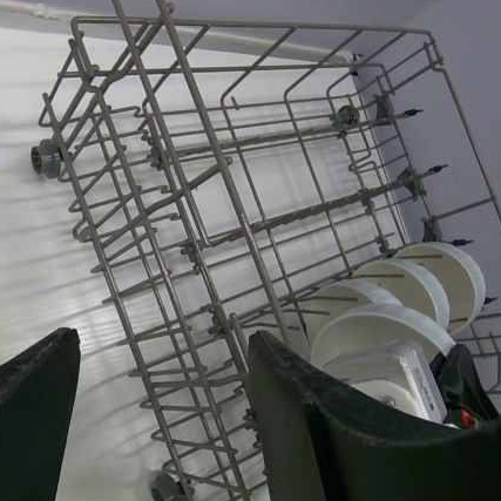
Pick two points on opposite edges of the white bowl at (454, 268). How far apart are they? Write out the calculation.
Real size ≈ 10.3 cm
Edge pixels: (425, 243), (476, 316)
Apparent size = sqrt((476 - 425)^2 + (316 - 243)^2) = 89 px
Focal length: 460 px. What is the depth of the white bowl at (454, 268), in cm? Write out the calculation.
Distance from the camera = focal length * real size / apparent size = 460 * 10.3 / 89 = 53.2 cm
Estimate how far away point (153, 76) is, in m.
0.530
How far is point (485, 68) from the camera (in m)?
0.634
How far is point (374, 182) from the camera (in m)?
0.674
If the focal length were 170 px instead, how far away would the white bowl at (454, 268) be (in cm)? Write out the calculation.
Distance from the camera = focal length * real size / apparent size = 170 * 10.3 / 89 = 19.7 cm
